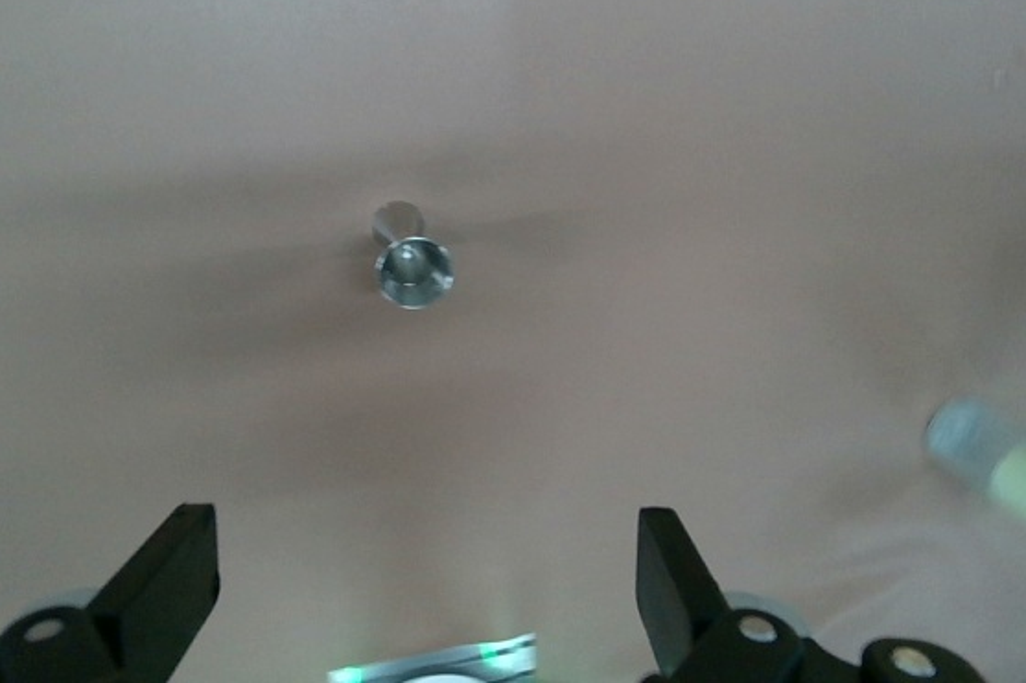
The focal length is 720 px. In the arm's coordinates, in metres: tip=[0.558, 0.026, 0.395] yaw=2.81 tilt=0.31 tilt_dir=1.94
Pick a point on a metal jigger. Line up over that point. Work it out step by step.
Metal jigger: pixel (411, 262)
Where the gripper would land: (352, 166)
Gap right in the picture ≈ 0.031 m
Gap up in the picture ≈ -0.047 m
Picture right, in the arm's axes = (cos(yaw), sin(yaw)) = (cos(2.81), sin(2.81)) = (-0.946, 0.326)
Picture up, in the arm's axes = (-sin(yaw), cos(yaw)) = (-0.326, -0.946)
Move = gap right * picture right + gap up * picture up = 0.031 * (-0.946, 0.326) + (-0.047) * (-0.326, -0.946) = (-0.014, 0.055) m
New position = tip + move = (0.558, 0.026) + (-0.014, 0.055) = (0.544, 0.081) m
Distance to move = sqrt((-0.014)^2 + 0.055^2) = 0.057 m
Lined up before moving (within 0.02 m)? 0.057 >= 0.02, so no
